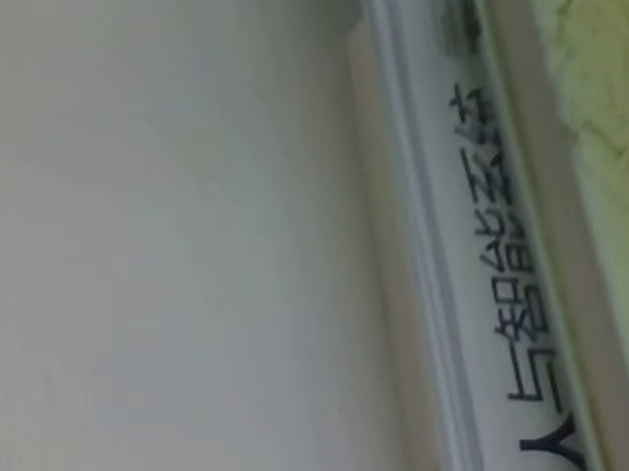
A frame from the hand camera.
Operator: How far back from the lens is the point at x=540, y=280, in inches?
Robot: approximately 12.5 in
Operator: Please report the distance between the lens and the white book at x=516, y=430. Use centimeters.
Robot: approximately 30.2 cm
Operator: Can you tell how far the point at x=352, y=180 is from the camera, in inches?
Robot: approximately 14.5 in
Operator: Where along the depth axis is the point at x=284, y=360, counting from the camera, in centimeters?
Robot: approximately 33.2 cm
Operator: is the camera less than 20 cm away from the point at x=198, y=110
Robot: no
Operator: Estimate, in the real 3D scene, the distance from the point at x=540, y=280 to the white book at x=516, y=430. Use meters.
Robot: approximately 0.042 m
